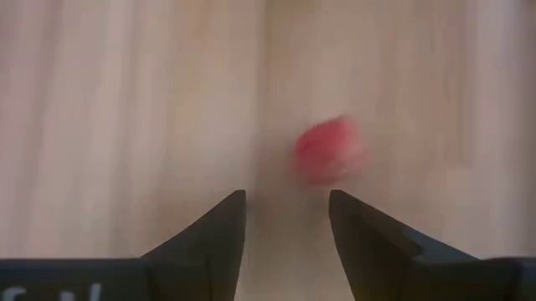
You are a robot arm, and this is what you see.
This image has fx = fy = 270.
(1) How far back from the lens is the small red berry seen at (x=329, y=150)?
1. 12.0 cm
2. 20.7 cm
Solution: 1.
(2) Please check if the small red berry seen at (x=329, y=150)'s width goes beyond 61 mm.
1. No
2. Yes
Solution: 1.
